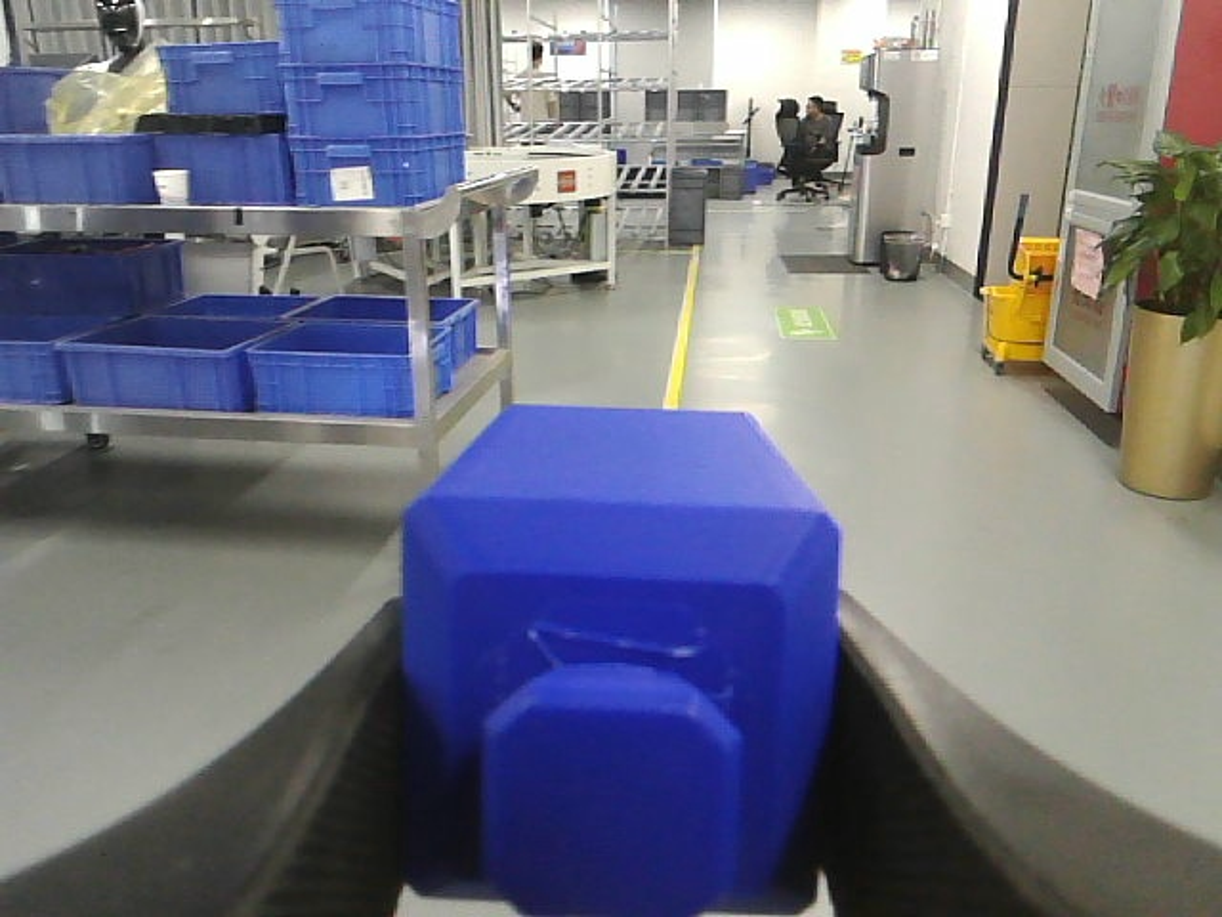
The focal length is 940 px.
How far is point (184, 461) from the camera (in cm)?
302.6
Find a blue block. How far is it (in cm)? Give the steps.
Location: (655, 539)
Opposite edges: (405, 645), (834, 659)
Apparent size = √((834 - 405)² + (659 - 645)²) = 429 px
Real size ≈ 4.5 cm
Distance = focal length · real size / apparent size = 940 · 4.5 / 429 = 9.9 cm
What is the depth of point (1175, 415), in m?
2.69
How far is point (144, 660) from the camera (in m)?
1.95
